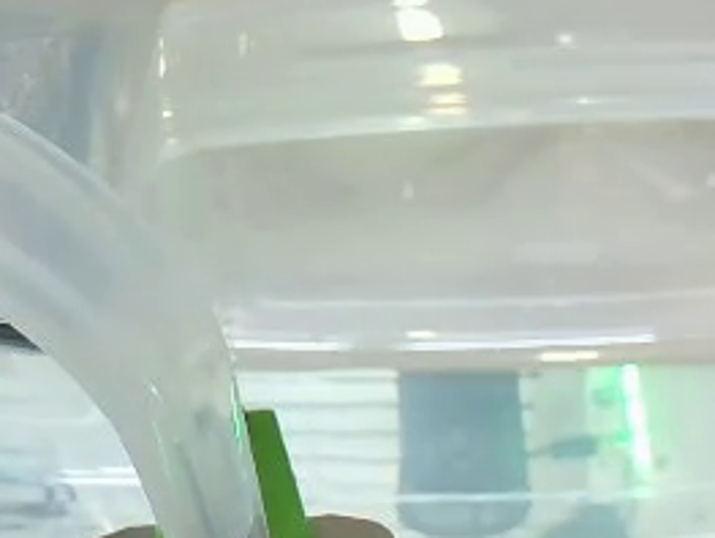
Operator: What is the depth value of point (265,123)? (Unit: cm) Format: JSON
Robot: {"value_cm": 29.5}
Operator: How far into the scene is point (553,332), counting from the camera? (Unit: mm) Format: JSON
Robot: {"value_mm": 396}
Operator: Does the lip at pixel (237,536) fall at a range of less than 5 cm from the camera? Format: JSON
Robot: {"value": false}
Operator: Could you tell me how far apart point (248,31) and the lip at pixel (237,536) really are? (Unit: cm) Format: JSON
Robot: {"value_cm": 21.1}
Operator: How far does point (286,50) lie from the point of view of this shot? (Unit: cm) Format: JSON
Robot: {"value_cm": 29.2}
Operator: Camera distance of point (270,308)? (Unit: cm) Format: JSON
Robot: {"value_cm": 38.6}
